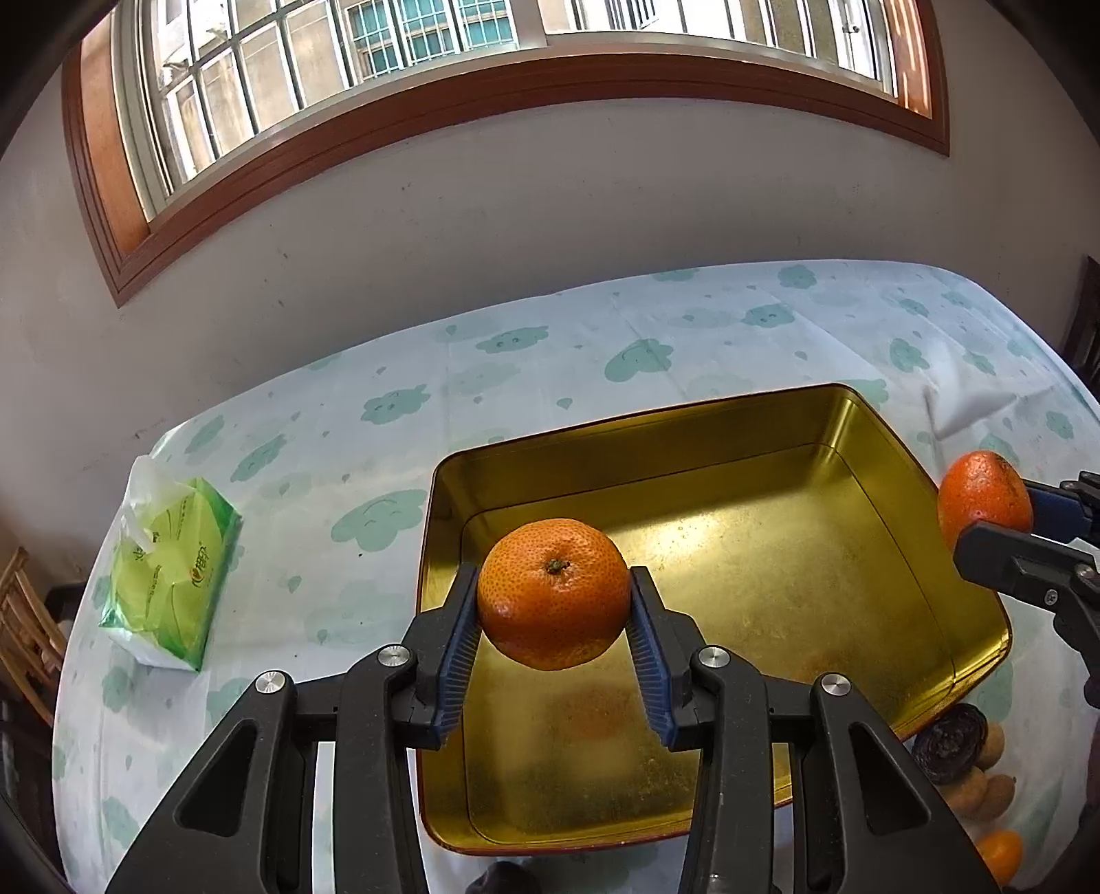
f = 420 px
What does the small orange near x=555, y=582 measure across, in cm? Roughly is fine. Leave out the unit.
4
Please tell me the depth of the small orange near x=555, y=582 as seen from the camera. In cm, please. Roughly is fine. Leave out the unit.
10
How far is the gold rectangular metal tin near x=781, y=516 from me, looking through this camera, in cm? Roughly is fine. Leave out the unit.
20
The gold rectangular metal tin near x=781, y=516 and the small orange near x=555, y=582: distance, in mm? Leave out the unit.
164
